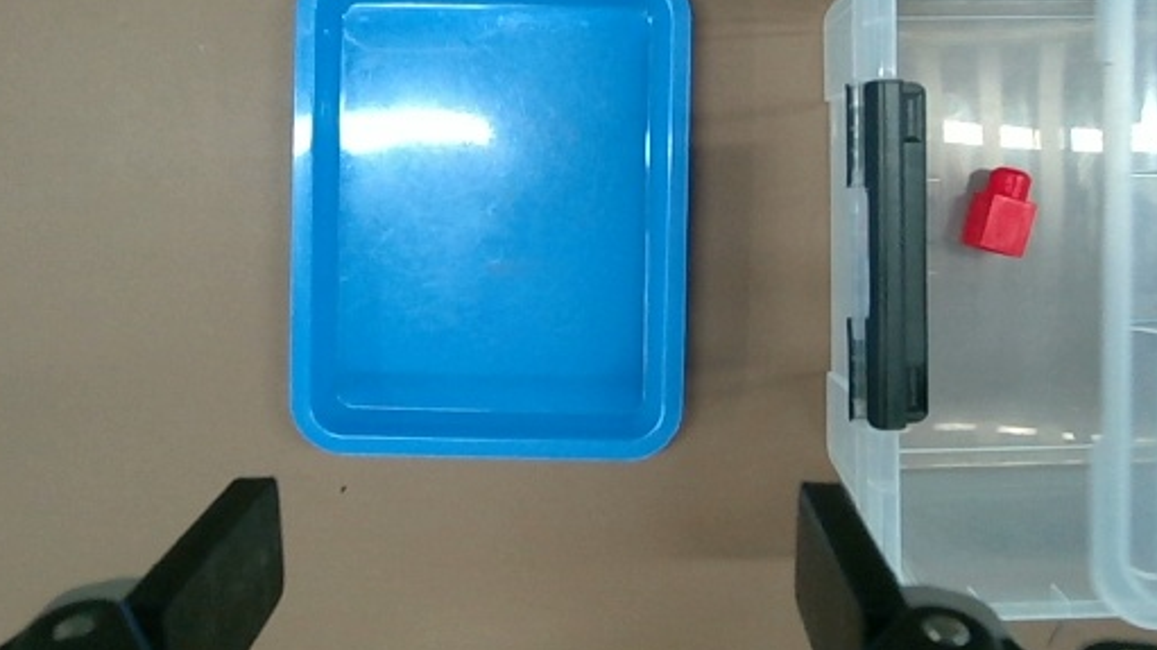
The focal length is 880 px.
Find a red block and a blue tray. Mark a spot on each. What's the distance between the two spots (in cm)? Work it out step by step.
Red block: at (1001, 214), depth ≈ 58.5 cm
Blue tray: at (487, 300), depth ≈ 62.2 cm
Offset in the image plane ≈ 35.3 cm
Depth offset = 62.2 − 58.5 = 3.7 cm
Straight-line distance = √(offset in the image plane² + depth offset²) = √(35.3² + 3.7²) = 35.5 cm
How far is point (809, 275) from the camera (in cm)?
62.6
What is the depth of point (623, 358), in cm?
62.3
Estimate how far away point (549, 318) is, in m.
0.62
